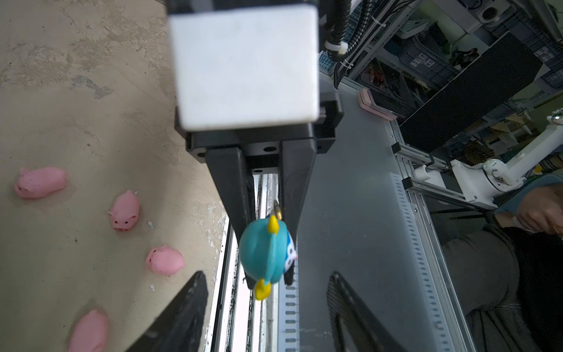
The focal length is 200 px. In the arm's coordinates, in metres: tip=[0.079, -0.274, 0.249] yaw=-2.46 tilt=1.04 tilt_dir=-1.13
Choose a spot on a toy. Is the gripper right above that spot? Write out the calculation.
Toy: at (267, 256)
Where the gripper would land: (268, 283)
Gap right in the image: about -0.005 m
Gap up in the image: about 0.010 m
Image right, in the arm's axes = (cos(yaw), sin(yaw)) = (cos(-2.46), sin(-2.46)) = (-0.777, -0.630)
Image up, in the arm's axes = (-sin(yaw), cos(yaw)) = (0.630, -0.777)
Move = gap right * image right + gap up * image up = -0.005 * (-0.777, -0.630) + 0.010 * (0.630, -0.777) = (0.010, -0.005) m
New position = tip + move = (0.079, -0.274) + (0.010, -0.005) = (0.089, -0.279) m
Length of the move = sqrt(0.010^2 + (-0.005)^2) = 0.011 m
Lined up (within 0.02 m)? 0.011 < 0.02, so yes
